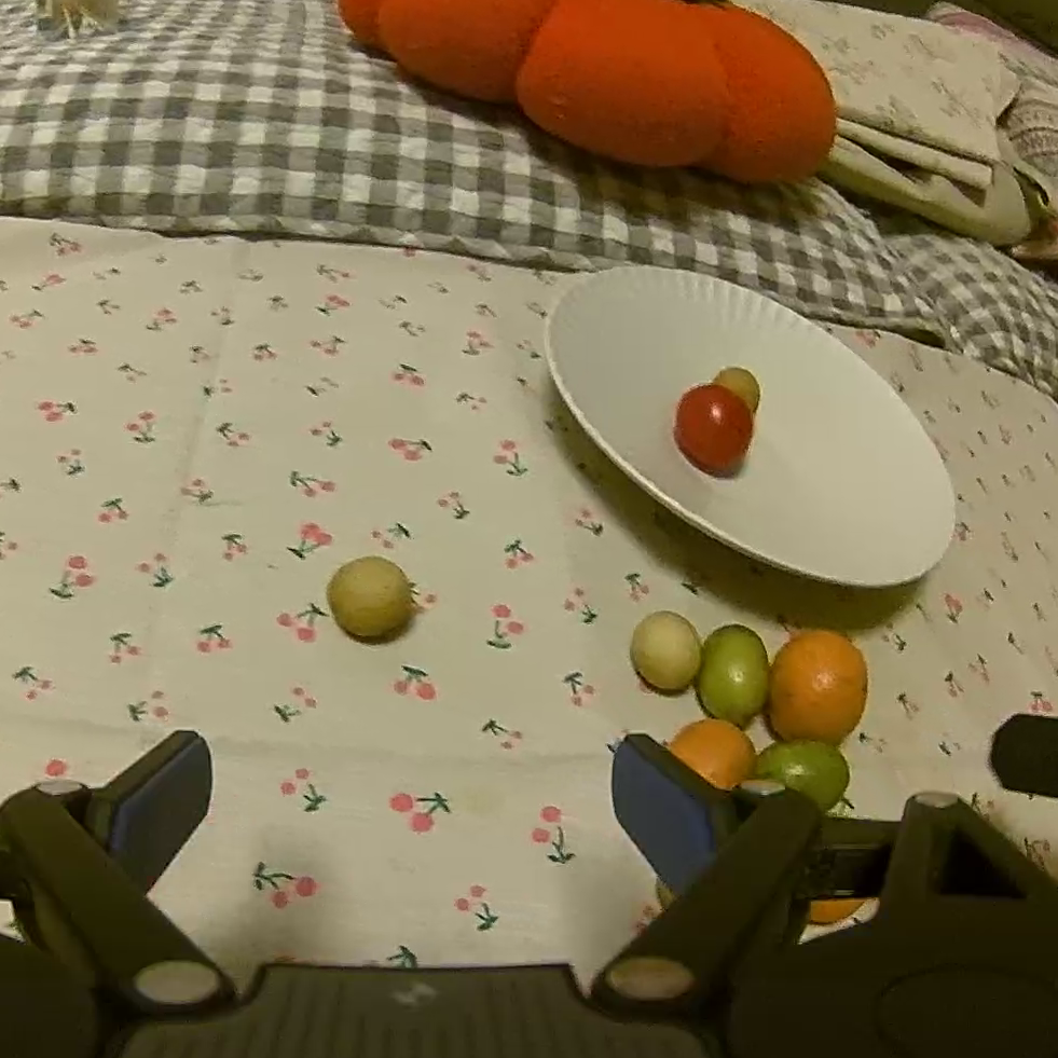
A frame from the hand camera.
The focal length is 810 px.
[request] Would the orange pumpkin-shaped cushion near <641, 77> overhang the gripper more than the tomato near <713, 423> does?
[a] no [b] yes
[reply] b
[request] To lose sight of the tomato near <713, 423> as quickly as possible by panning, which way should the camera go, right or left?
[a] left [b] right
[reply] a
[request] Compared with the orange pumpkin-shaped cushion near <641, 77>, is the tomato near <713, 423> the object that calls for a narrower grip from the robot hand?
[a] yes [b] no
[reply] a
